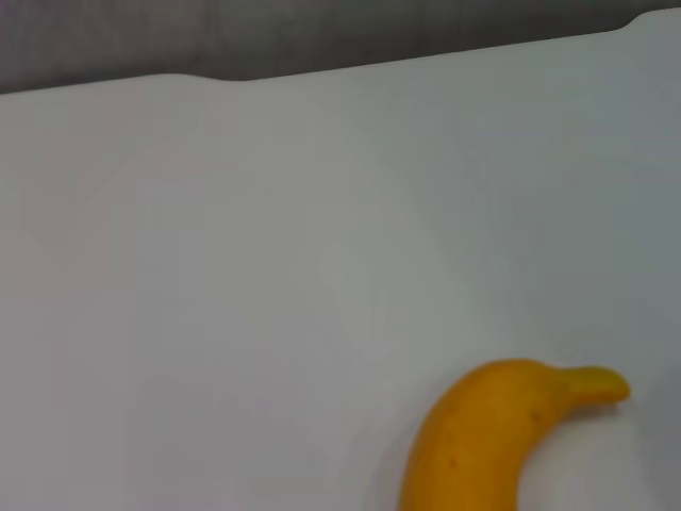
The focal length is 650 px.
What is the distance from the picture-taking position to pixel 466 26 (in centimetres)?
49.1

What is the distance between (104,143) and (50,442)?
0.618ft

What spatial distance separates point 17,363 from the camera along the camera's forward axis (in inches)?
11.55

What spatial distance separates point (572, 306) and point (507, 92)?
170 millimetres

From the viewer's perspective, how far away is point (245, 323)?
307mm

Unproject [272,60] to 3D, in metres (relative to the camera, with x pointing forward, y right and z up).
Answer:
(0.476, -0.044, 0.145)

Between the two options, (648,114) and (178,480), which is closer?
(178,480)

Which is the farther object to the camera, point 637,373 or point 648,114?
point 648,114

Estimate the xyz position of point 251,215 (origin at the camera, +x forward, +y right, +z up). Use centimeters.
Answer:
(35.3, -4.5, 2.3)

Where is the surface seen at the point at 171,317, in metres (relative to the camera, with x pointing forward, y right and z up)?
(0.307, -0.076, -0.028)

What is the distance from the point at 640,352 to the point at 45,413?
26.5cm

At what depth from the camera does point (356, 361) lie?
0.966 feet

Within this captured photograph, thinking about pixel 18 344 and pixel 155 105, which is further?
pixel 155 105

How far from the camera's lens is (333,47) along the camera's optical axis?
48.1 cm

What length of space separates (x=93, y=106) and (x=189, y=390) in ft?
0.709

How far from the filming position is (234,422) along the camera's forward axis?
273 millimetres

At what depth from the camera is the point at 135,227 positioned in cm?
34.5

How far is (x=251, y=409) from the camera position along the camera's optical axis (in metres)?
0.277

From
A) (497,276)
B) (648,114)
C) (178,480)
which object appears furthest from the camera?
(648,114)

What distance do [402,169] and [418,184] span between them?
0.048 ft

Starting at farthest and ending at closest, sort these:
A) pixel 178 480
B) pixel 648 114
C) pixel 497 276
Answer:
pixel 648 114 → pixel 497 276 → pixel 178 480

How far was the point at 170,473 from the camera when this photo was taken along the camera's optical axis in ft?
0.853

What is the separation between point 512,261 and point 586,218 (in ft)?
0.173
